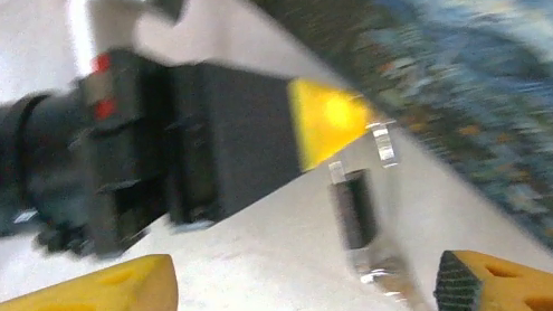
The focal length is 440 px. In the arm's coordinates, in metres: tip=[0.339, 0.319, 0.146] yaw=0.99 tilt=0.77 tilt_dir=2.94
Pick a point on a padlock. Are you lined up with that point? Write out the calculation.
Padlock: pixel (353, 209)
Where the gripper would land if lowered straight down: (399, 245)
Offset right in the image ≈ -0.012 m
Offset up in the image ≈ 0.016 m
Image right, in the arm's axes = (cos(yaw), sin(yaw)) = (cos(0.99), sin(0.99)) = (0.549, 0.836)
Image up, in the arm's axes = (-sin(yaw), cos(yaw)) = (-0.836, 0.549)
Move = offset right · image right + offset up · image up = -0.012 · (0.549, 0.836) + 0.016 · (-0.836, 0.549) = (-0.020, -0.001) m
Target = tip + move = (0.339, 0.319) + (-0.020, -0.001) = (0.319, 0.318) m
Distance to move = √((-0.020)² + (-0.001)²) = 0.02002 m
Lined up (within 0.02 m)? 0.02002 ≥ 0.02, so no
